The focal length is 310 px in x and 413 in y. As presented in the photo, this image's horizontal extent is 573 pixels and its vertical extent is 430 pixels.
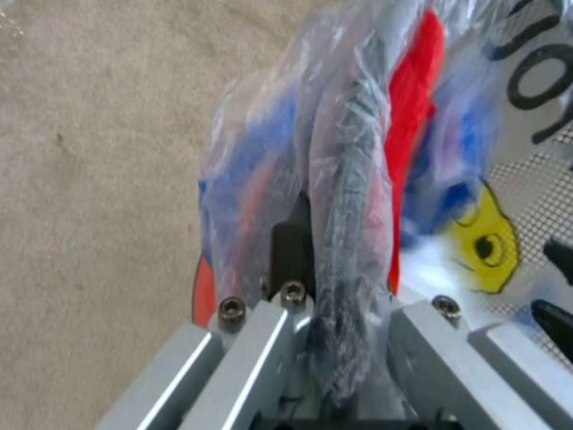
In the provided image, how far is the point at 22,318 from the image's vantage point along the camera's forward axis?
1.224 feet

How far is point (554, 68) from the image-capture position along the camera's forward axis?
5.59 inches

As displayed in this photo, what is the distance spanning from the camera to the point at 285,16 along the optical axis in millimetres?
722

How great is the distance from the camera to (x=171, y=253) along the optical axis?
46.2 centimetres

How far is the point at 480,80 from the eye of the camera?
155mm

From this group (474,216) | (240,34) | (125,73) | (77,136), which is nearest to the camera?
(474,216)

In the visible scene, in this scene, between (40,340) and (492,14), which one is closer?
(492,14)

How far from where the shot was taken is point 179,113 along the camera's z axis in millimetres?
538

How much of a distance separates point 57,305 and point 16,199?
0.403 feet

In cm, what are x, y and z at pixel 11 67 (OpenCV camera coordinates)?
(-40.2, -16.1, 45.1)

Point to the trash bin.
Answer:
[356,148]

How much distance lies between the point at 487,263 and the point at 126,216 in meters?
0.444

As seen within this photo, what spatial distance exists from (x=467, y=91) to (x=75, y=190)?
48.1 cm

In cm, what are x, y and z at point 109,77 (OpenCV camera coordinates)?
(-29.1, -17.0, 50.8)

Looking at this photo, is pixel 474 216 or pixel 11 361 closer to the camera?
pixel 474 216

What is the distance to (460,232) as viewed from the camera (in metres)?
0.213

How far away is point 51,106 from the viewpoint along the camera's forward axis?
459mm

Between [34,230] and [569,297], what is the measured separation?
54.6 centimetres
